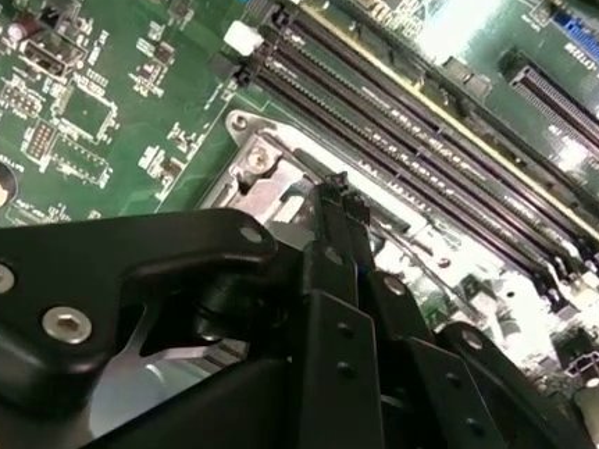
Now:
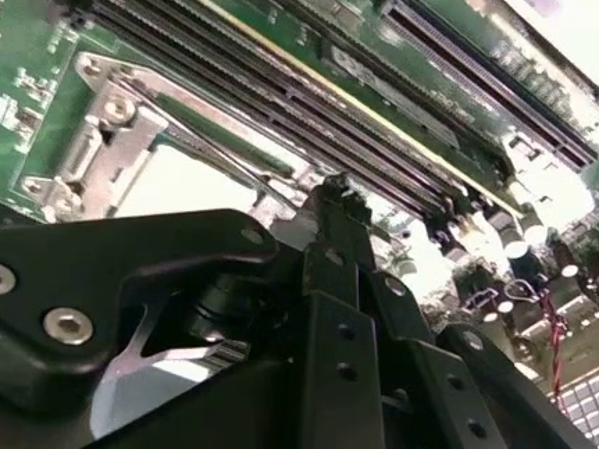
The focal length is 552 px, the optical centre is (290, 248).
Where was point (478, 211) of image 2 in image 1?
[590, 271]
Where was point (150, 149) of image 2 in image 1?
[282, 199]
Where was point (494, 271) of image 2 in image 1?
[596, 336]
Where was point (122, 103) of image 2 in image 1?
[264, 156]
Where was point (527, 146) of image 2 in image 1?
out of view
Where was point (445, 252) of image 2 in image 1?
[555, 310]
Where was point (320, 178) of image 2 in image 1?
[435, 234]
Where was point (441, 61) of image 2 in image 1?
[565, 126]
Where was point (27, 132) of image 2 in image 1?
[168, 180]
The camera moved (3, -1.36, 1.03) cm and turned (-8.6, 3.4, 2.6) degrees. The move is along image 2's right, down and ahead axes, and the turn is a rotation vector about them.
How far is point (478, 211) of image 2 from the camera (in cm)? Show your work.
In image 1: (590, 271)
Lens distortion: small
Without the rotation = (590, 271) rotated by (8.6, -3.4, -2.6) degrees = (550, 176)
Disparity in x = 550 - 478 = 72 px
Pixels from centre = 550 - 290 = 260 px
Depth = (focal length × move right - pixels from centre × move ahead) / disparity = (552 × 3 - 260 × 1.03) / 72 = (1656 - 267.8) / 72 = 1388.2 / 72 = 19.3 cm
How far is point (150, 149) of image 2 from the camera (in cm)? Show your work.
In image 1: (282, 199)
Lens distortion: small
Without the rotation = (282, 199) rotated by (8.6, -3.4, -2.6) degrees = (244, 115)
Disparity in x = 244 - 150 = 94 px
Pixels from centre = 244 - 290 = -46 px
Depth = (focal length × move right - pixels from centre × move ahead) / disparity = (552 × 3 - (-46) × 1.03) / 94 = (1656 - (-47.38)) / 94 = 1703.38 / 94 = 18.1 cm
